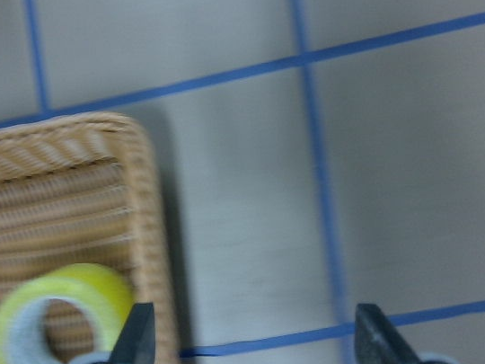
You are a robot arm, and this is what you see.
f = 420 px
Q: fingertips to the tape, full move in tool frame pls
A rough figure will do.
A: 0.19 m to the left, 0.12 m down, 0.18 m forward
